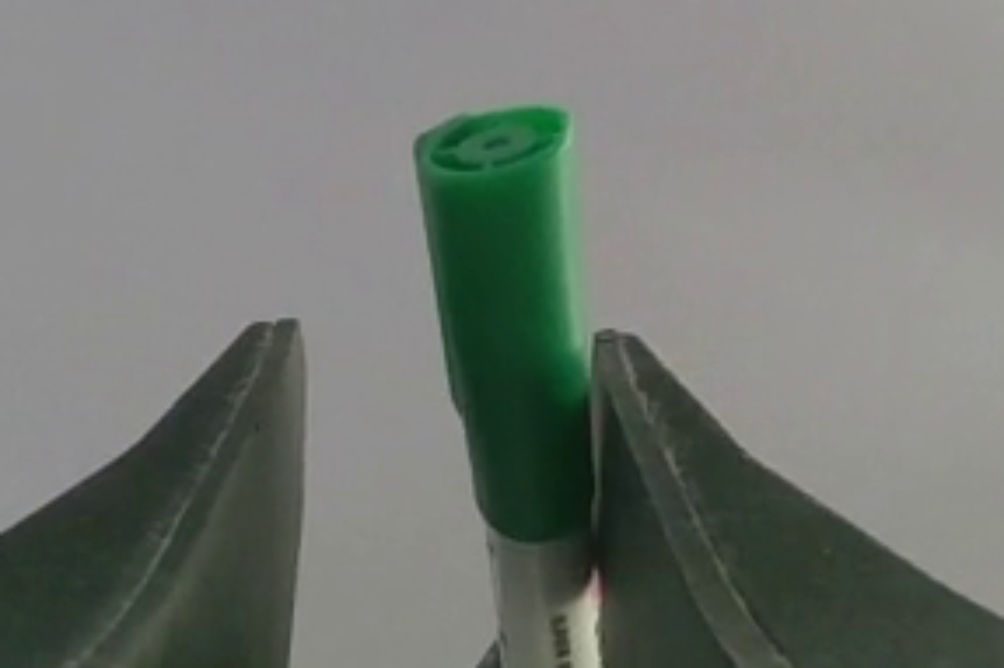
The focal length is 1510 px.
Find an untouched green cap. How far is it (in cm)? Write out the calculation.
Pixel: (495, 155)
Edges: (446, 332), (582, 319)
Apparent size = sqrt((582 - 446)^2 + (332 - 319)^2) = 137 px
Real size: about 1.1 cm
Distance from the camera = focal length * real size / apparent size = 1510 * 1.1 / 137 = 12.1 cm
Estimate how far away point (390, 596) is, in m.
0.81
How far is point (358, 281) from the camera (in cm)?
81.1
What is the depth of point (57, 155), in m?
0.81
